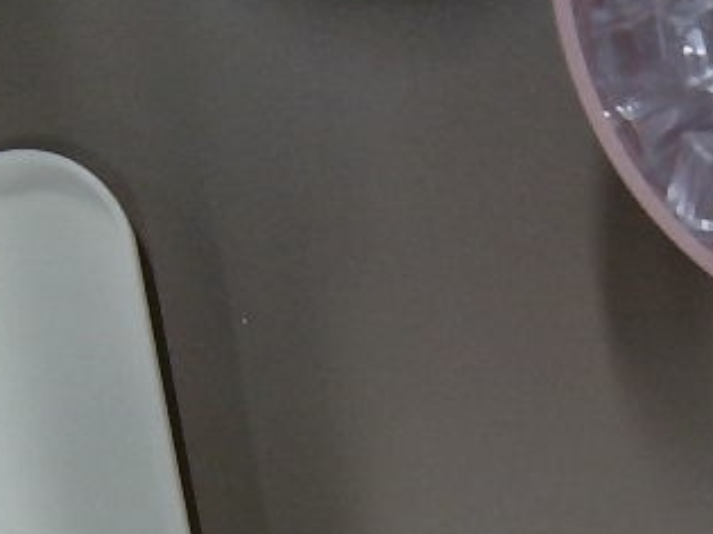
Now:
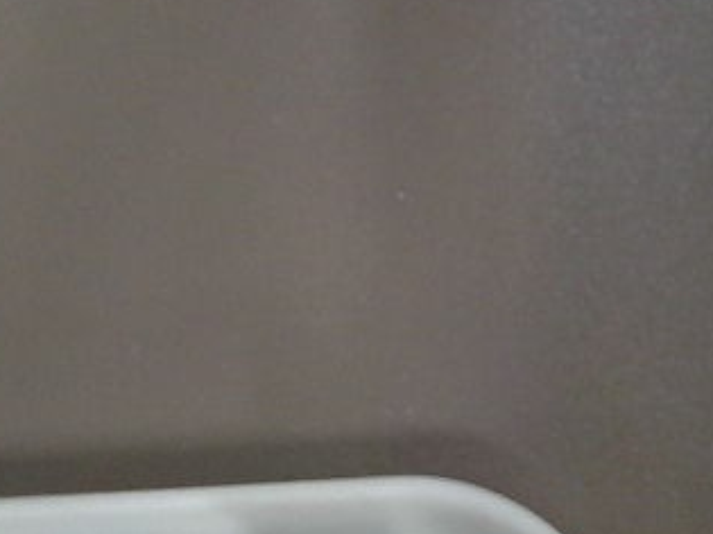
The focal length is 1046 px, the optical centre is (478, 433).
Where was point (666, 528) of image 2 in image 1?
[144, 169]
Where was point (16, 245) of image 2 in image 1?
out of view
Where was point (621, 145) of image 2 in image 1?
out of view
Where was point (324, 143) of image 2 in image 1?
out of view
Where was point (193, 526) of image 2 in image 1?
out of view
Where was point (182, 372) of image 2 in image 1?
out of view
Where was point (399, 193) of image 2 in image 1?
out of view
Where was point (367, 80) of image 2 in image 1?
out of view
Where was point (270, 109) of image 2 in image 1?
out of view
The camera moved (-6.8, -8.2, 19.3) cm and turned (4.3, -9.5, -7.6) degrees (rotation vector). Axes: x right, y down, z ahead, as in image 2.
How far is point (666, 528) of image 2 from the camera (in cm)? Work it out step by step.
Match in image 1: (144, 169)
Lens distortion: small
Corrected for the turn = (144, 169) rotated by (-4.3, 9.5, 7.6) degrees = (361, 230)
Disparity in x = 361 - 666 = -305 px
Pixels from centre = 361 - 478 = -117 px
Depth = (focal length * move right - pixels from centre * move ahead) / disparity = (1046 * (-6.8) - (-117) * 19.3) / (-305) = (-7112.8 - (-2258.1)) / (-305) = -4854.7 / (-305) = 15.9 cm
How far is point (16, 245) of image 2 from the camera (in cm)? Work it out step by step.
Match in image 1: out of view, so can't triangulate
Depth ≈ 18.7 cm
